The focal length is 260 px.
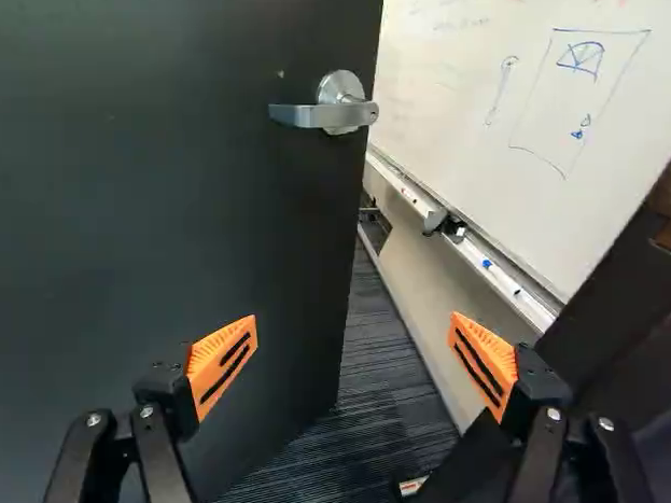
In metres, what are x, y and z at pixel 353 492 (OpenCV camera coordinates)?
(0.058, 0.778, 0.778)

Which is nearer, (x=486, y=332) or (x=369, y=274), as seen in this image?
(x=486, y=332)

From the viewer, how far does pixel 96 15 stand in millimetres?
217

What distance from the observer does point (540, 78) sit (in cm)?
52.0

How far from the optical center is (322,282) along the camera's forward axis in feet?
1.859

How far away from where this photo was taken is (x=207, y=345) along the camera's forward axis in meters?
0.139

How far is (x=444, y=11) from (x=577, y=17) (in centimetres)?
53.4

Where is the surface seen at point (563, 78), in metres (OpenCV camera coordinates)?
(0.436, -0.332, 0.473)

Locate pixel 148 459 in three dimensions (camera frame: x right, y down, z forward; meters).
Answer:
(-0.064, 0.071, 0.085)

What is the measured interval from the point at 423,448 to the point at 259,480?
0.578m

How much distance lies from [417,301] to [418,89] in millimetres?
913

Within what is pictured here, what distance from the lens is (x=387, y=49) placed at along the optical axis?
128.0 cm

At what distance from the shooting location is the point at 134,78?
249 millimetres

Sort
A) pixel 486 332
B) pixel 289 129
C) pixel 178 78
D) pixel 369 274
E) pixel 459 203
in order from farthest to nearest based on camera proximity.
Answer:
pixel 369 274
pixel 459 203
pixel 289 129
pixel 178 78
pixel 486 332

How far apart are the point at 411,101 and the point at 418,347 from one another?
1063 mm

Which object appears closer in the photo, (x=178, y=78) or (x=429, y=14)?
(x=178, y=78)

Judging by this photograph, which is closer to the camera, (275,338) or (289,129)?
(289,129)

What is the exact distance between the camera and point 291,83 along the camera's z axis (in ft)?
1.096

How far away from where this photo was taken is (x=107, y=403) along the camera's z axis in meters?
0.383

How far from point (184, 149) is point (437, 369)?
115.4 cm

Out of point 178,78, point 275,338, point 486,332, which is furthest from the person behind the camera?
point 275,338

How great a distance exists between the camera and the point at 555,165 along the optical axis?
503mm

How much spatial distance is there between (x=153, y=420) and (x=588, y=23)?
2.522 feet
